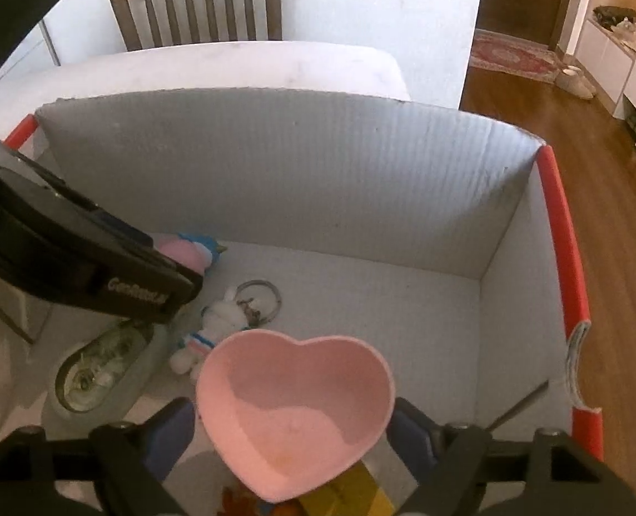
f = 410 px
[INFO] depth to the point at (452, 299): 23.7 centimetres
[INFO] the point at (336, 134) z-depth: 19.2 centimetres
[INFO] proximity winner the point at (163, 505) vs the point at (68, 143): The point at (163, 505)
